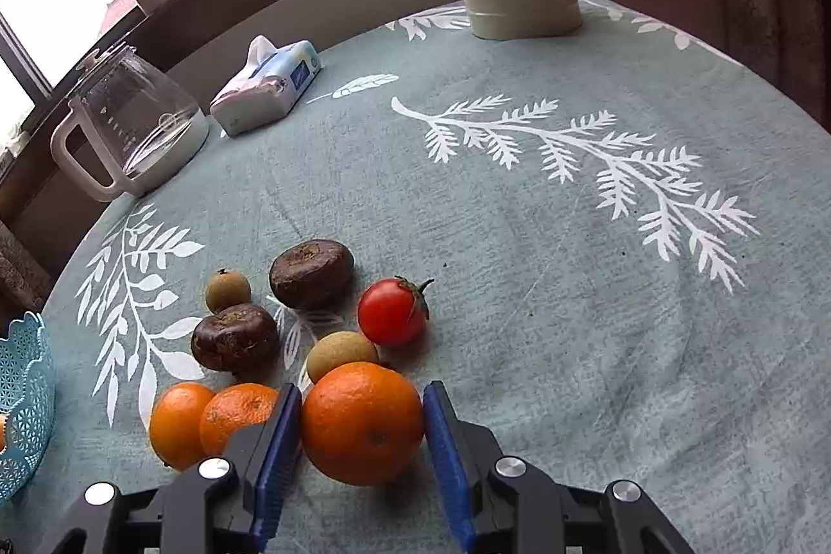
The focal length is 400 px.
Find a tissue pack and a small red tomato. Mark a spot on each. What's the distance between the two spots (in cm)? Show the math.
Tissue pack: at (274, 75), depth ≈ 37.4 cm
Small red tomato: at (392, 307), depth ≈ 15.3 cm
Offset in the image plane ≈ 26.2 cm
Depth offset = 37.4 − 15.3 = 22.1 cm
Straight-line distance = √(offset in the image plane² + depth offset²) = √(26.2² + 22.1²) = 34.3 cm
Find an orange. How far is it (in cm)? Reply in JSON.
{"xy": [360, 414], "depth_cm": 10.8}
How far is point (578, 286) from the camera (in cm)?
14.2
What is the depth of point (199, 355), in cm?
17.5
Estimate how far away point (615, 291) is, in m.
0.134
